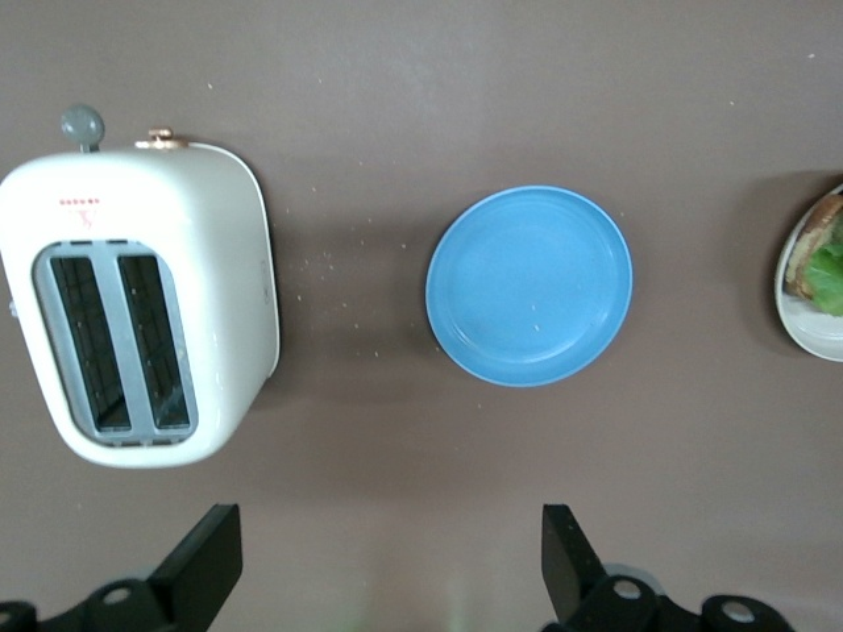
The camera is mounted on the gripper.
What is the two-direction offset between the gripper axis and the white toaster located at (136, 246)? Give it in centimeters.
The gripper should go 17.2 cm to the left and 9.5 cm up.

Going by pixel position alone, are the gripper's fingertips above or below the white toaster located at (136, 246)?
The gripper's fingertips appear below the white toaster located at (136, 246) in the image.

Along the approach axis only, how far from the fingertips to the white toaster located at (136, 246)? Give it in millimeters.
Close to 164 mm.

